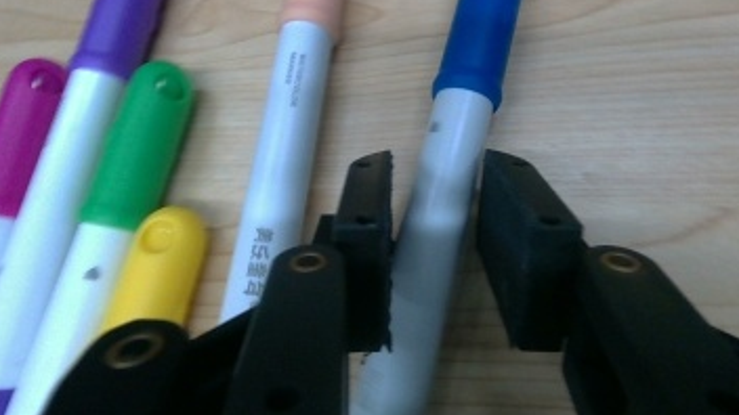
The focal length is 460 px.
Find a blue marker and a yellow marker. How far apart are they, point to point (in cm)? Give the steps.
Blue marker: pixel (450, 172), depth ≈ 8.9 cm
Yellow marker: pixel (158, 267), depth ≈ 10.4 cm
Offset across the image ≈ 6.8 cm
Depth offset = 10.4 - 8.9 = 1.5 cm
Straight-line distance = sqrt(offset across the image^2 + depth offset^2) = sqrt(6.8^2 + 1.5^2) = 7.0 cm
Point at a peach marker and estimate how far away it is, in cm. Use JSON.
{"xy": [292, 99], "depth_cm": 11.7}
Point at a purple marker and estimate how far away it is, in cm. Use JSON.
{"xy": [82, 99], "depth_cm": 12.3}
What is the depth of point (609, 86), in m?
0.118
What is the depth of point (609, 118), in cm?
11.6
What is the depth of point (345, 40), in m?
0.134
